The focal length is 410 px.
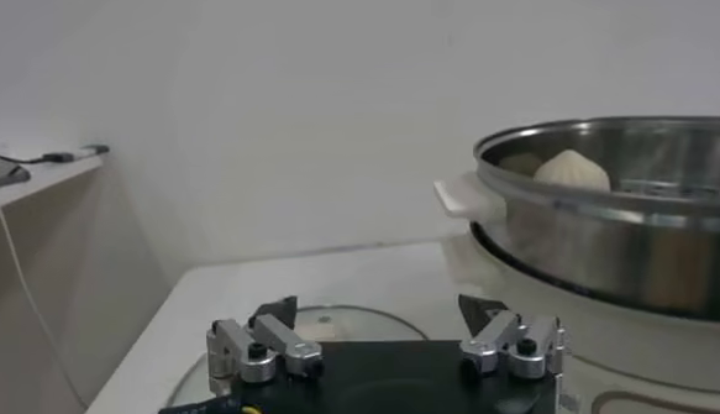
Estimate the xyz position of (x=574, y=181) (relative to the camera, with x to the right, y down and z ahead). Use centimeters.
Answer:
(21.5, -2.6, 40.8)

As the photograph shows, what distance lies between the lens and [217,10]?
0.589 m

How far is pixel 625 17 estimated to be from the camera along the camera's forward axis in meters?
0.617

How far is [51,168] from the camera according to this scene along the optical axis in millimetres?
540

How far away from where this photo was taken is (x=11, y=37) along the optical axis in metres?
0.586

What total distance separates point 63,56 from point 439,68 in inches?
22.24

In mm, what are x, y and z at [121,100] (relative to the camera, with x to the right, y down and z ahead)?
(-369, -164, 623)

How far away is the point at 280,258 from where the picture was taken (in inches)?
27.78

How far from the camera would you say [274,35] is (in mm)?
604

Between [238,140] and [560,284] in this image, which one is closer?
[560,284]

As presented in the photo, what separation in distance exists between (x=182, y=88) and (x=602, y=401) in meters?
0.641

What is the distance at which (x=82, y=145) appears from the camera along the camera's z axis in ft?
2.105

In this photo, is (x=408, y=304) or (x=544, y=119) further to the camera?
(x=544, y=119)

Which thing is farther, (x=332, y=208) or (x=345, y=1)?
(x=332, y=208)

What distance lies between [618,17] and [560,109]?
0.150 meters

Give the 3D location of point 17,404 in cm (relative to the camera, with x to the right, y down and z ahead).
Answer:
(-68.2, 39.3, 79.3)

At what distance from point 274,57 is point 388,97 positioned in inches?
7.21

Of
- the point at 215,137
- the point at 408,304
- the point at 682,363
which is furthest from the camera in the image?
the point at 215,137

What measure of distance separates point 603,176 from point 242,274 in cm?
52.2

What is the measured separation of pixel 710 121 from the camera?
1.369 feet

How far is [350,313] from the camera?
0.528m

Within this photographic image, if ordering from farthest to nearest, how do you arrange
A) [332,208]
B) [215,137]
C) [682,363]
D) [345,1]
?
1. [332,208]
2. [215,137]
3. [345,1]
4. [682,363]

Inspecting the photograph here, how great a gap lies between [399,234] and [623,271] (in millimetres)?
477
